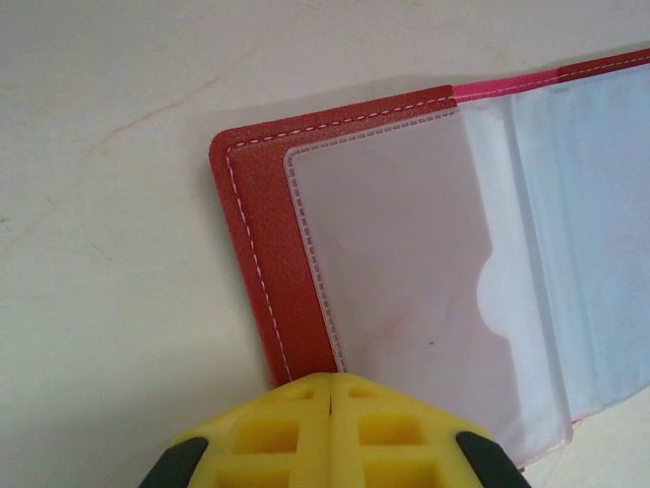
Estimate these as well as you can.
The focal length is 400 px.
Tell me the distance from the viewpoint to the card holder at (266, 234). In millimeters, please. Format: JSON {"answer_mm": 85}
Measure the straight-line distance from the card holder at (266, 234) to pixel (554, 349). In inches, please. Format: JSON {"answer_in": 3.6}
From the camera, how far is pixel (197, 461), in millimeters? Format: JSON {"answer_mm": 58}
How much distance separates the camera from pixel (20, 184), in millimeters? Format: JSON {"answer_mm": 72}
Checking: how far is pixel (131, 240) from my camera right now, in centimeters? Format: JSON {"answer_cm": 7.9}
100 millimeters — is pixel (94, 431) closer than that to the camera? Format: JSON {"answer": true}
